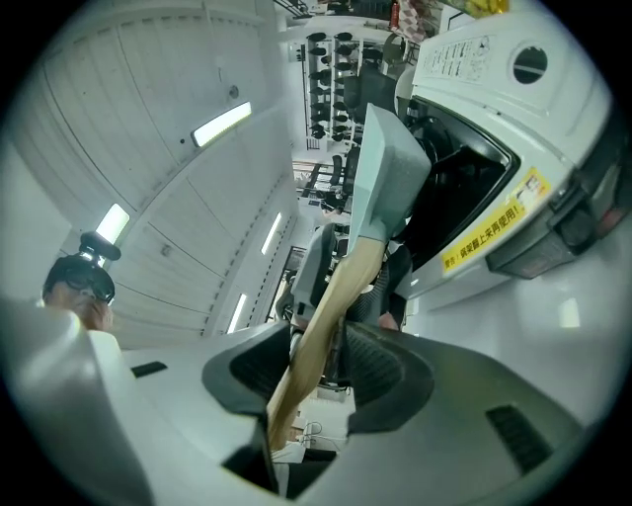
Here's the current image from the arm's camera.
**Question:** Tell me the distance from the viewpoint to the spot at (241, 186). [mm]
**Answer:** around 2498 millimeters

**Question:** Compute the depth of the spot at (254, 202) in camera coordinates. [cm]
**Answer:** around 306.3 centimeters

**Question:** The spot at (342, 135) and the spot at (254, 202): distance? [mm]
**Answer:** around 2227 millimeters

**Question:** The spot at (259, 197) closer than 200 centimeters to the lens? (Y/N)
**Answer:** N

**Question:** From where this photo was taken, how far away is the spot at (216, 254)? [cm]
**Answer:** around 226.4 centimeters

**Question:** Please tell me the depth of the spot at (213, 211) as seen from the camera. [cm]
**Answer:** around 200.5 centimeters

